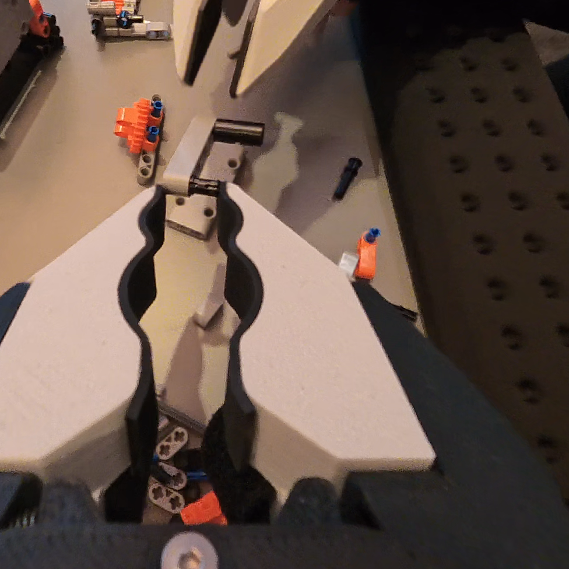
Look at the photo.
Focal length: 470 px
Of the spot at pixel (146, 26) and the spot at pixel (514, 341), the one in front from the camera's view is the spot at pixel (514, 341).
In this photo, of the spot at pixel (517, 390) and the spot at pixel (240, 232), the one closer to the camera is the spot at pixel (240, 232).
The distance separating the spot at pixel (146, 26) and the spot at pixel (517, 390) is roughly 27.1cm.
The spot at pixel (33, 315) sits 7.9cm from the camera.
